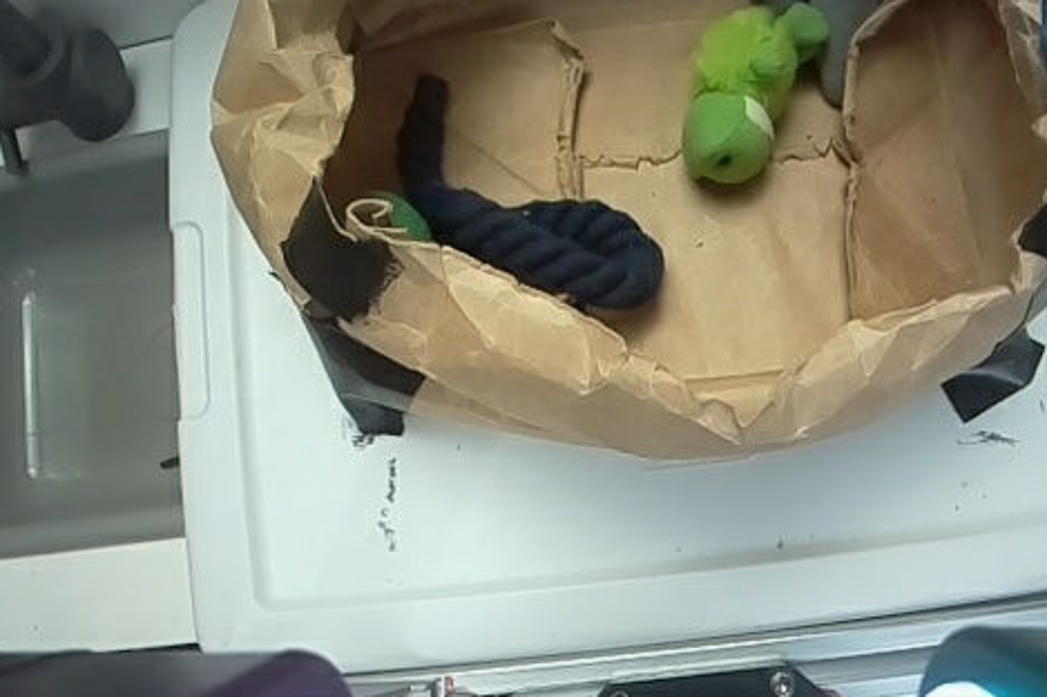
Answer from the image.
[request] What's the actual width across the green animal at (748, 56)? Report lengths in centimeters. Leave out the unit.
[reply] 4
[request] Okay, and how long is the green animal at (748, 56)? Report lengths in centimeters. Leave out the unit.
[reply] 7
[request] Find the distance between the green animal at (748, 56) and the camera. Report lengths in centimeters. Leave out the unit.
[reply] 26
